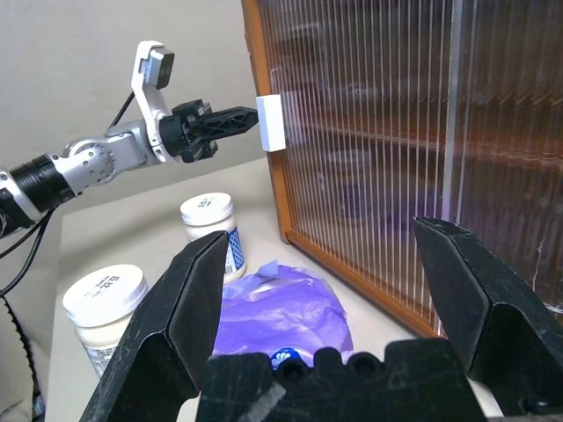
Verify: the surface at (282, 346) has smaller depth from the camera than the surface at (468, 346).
no
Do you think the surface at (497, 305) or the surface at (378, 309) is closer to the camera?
the surface at (497, 305)
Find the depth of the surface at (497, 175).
18.6 centimetres
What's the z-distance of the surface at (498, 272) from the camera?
7.2 centimetres
